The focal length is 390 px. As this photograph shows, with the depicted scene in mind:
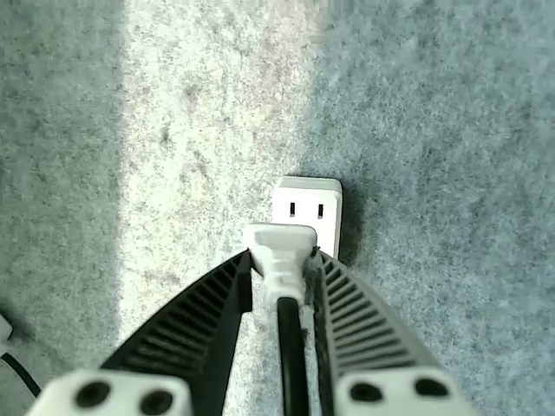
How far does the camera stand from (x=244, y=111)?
7.13 inches

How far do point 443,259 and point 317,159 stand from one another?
0.076m

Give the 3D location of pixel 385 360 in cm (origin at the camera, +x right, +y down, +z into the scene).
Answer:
(2.2, 3.2, 8.2)

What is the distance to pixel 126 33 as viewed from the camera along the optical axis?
181 mm

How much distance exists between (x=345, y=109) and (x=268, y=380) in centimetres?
15.0

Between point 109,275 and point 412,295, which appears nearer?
point 412,295

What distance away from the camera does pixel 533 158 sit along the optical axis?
167 mm

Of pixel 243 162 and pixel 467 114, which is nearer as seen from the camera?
pixel 467 114

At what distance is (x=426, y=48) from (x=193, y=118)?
107 millimetres

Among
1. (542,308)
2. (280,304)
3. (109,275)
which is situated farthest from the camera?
(109,275)

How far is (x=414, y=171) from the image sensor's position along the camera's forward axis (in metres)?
0.177

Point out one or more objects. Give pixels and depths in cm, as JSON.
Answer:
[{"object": "white two-prong plug", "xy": [280, 247], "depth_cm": 13.0}, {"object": "white outlet socket", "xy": [307, 205], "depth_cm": 16.7}]

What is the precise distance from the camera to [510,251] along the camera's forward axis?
17.9cm

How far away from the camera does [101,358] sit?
23.5cm

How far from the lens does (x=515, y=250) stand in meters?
0.179

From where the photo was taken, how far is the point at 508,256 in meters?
0.180

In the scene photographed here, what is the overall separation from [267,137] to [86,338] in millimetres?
163

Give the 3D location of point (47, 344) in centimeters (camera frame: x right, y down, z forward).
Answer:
(-14.1, 8.3, 24.0)
